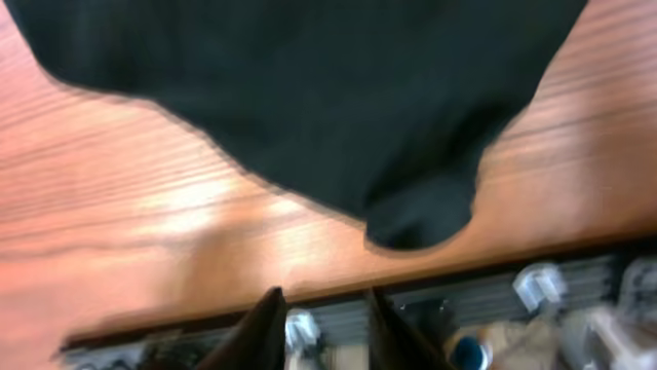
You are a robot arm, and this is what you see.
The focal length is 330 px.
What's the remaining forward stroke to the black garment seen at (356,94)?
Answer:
14.2 cm.
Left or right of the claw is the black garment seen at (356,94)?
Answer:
Right.
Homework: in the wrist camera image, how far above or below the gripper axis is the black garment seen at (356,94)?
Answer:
3.2 cm up.
